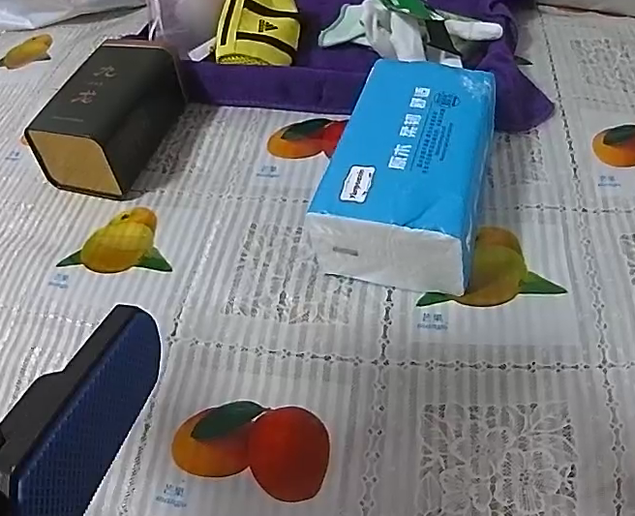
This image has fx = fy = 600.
depth of pixel [15, 339]
Round it.

In this image, the depth of pixel [15, 339] is roughly 36cm.

Pixel [261, 193] is how far from the camera? Round it.

The scene depth at pixel [261, 193] is 42cm.

Note to self: check how much farther pixel [247, 34] is from the camera than pixel [97, 444]. Round it.

Along the depth axis, pixel [247, 34] lies beyond pixel [97, 444] by 38cm.

Depth to pixel [49, 38], please. Round it.

The z-distance from the camera to pixel [49, 38] is 61cm.

Distance between pixel [533, 269] and pixel [97, 444] please
Round it.

In the real scene, pixel [533, 269] and pixel [97, 444] are separated by 31cm, point to point.

Could you estimate how far pixel [413, 167] is from the camera? Round it.

Pixel [413, 167] lies at roughly 33cm from the camera.

